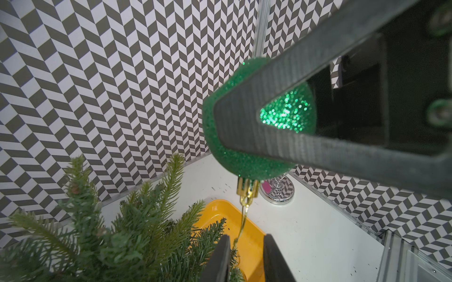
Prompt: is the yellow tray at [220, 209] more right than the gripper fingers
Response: no

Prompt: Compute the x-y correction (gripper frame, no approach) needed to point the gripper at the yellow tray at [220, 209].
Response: left: 1.9 inches; down: 12.2 inches

